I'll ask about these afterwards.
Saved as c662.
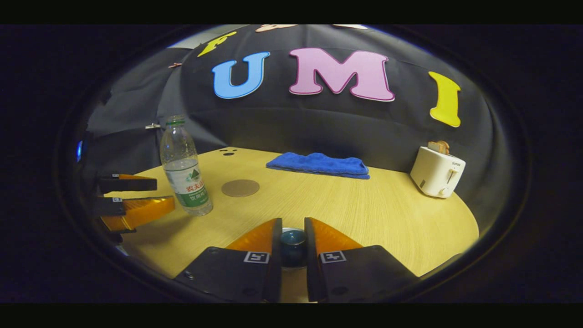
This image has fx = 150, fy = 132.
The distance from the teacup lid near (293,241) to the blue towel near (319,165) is 44.4 centimetres.
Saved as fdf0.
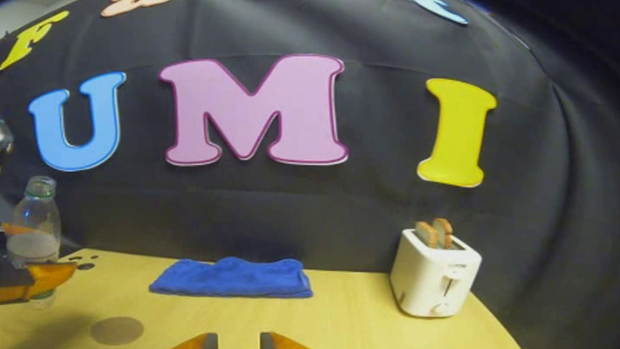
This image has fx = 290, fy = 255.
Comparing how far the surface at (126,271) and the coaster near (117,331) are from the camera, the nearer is the coaster near (117,331).
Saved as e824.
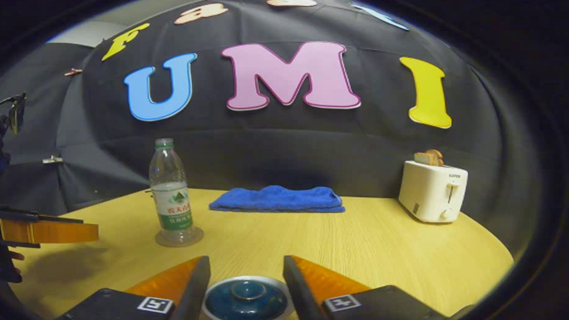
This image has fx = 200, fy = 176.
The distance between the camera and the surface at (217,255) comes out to 27.8 centimetres.
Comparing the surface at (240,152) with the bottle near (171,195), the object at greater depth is the surface at (240,152).
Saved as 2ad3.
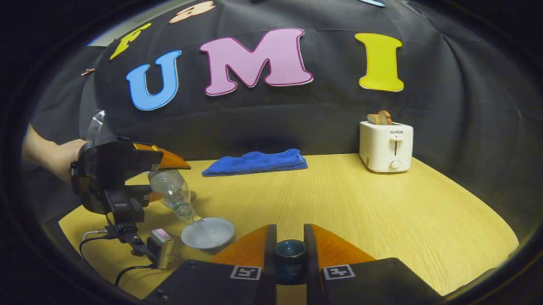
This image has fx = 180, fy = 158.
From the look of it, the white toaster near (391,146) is 39.2 centimetres from the camera.
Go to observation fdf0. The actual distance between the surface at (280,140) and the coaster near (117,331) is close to 53.9 centimetres.
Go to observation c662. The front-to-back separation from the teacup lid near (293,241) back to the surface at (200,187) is 12.6 centimetres.
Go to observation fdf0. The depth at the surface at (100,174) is 57.6 centimetres.
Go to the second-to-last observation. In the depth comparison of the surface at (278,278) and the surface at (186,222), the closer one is the surface at (278,278).
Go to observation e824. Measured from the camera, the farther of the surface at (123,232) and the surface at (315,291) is the surface at (123,232).
